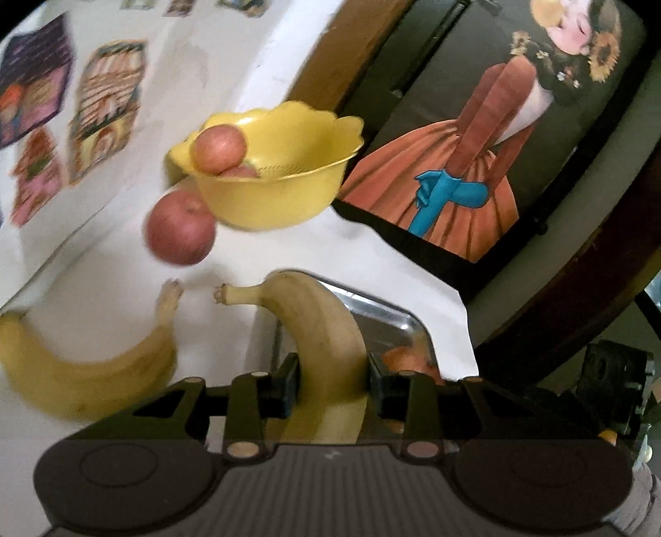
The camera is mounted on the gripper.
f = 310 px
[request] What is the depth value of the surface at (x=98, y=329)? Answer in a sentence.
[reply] The camera depth at the surface at (x=98, y=329) is 182 mm.
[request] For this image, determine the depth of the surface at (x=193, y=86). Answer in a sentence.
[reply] From where the picture was taken, the surface at (x=193, y=86) is about 258 mm away.
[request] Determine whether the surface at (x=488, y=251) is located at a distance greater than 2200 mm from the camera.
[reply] No
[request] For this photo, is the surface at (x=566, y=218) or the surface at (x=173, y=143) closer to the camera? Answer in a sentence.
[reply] Between the surface at (x=566, y=218) and the surface at (x=173, y=143), the one more in the foreground is the surface at (x=173, y=143).
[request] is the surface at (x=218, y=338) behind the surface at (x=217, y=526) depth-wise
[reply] Yes
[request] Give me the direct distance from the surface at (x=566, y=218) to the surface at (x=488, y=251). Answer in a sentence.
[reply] The surface at (x=566, y=218) and the surface at (x=488, y=251) sit about 338 mm from each other.
